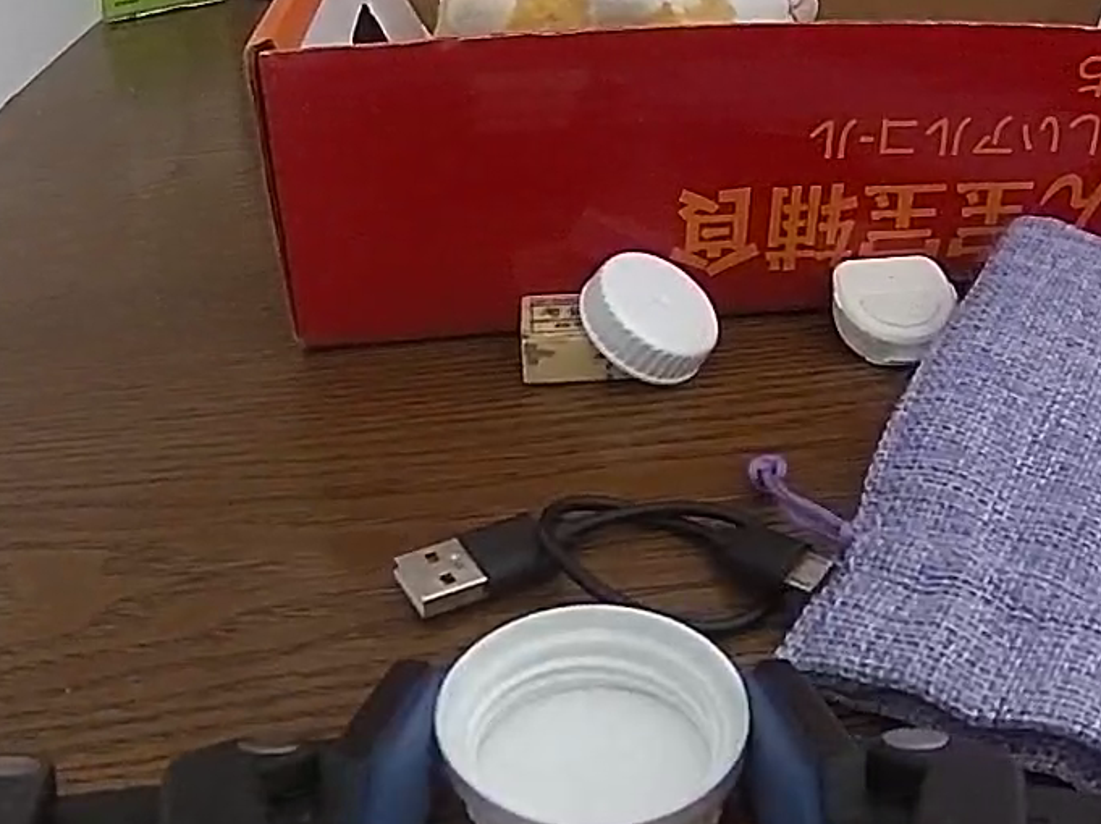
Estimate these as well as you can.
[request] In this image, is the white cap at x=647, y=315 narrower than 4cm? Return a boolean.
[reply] true
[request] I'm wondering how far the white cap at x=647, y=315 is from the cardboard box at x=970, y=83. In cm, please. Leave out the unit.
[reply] 8.9
